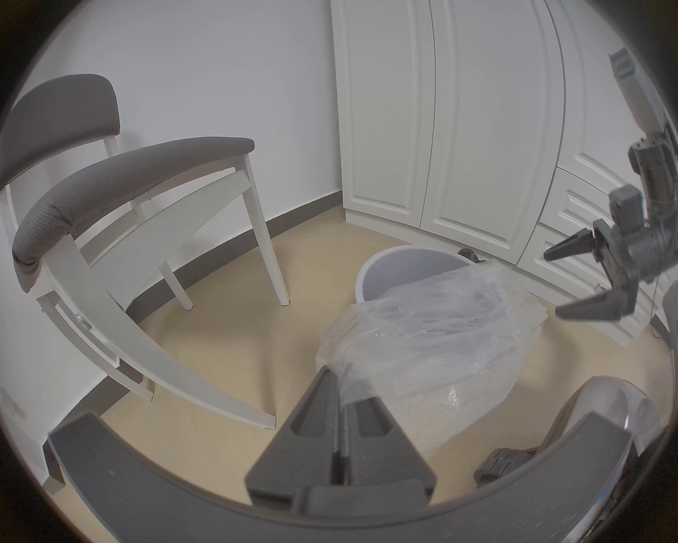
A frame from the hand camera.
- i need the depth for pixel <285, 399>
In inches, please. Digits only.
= 13.0
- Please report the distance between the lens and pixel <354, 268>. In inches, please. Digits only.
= 26.0
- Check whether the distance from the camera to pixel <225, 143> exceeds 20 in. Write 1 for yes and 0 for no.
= 0
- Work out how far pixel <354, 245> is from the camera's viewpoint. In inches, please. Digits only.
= 30.7
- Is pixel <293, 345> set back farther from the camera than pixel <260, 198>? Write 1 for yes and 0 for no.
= 0
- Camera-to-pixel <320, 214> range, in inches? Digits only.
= 42.4
